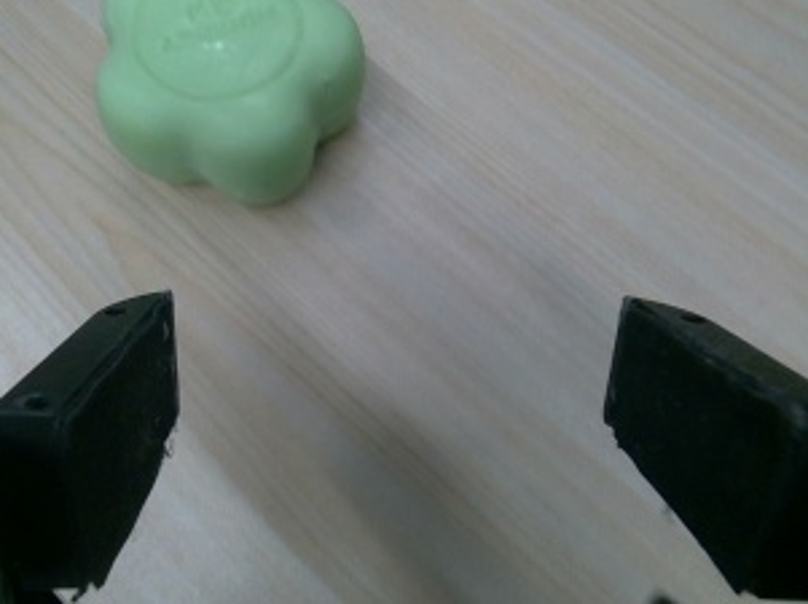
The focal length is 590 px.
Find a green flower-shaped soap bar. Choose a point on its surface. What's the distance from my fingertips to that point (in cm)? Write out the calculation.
Where the fingertips would meet: pixel (380, 315), depth ≈ 11.2 cm
Green flower-shaped soap bar: pixel (229, 76), depth ≈ 12.9 cm
Forward = object depth − fingertip depth = 12.9 − 11.2 = 1.7 cm
Right of the fingertips ≈ -3.2 cm
Down from the fingertips ≈ -5.2 cm
Total distance = √(forward² + right² + down²) = √(1.7² + (-3.2)² + (-5.2)²) = 6.3 cm
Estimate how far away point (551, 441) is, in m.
0.145
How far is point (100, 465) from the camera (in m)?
0.070
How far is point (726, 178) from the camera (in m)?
0.164
